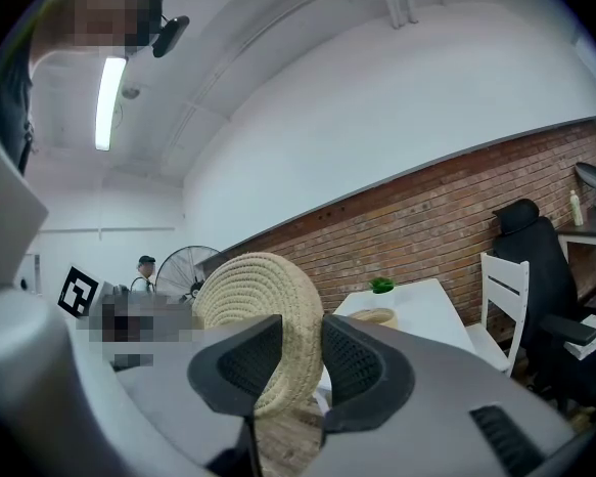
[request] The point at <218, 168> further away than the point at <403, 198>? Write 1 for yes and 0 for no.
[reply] 1
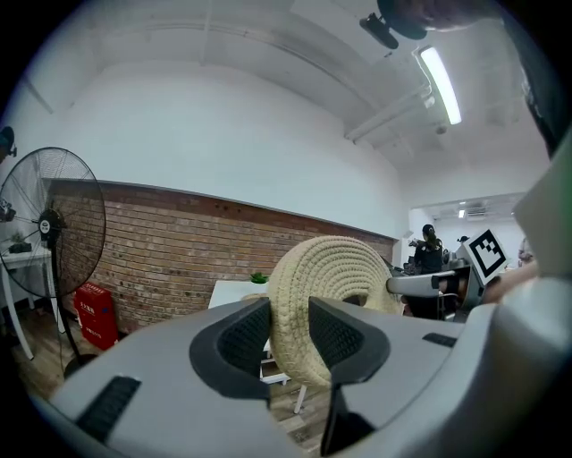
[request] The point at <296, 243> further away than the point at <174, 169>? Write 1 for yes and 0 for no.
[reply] 1
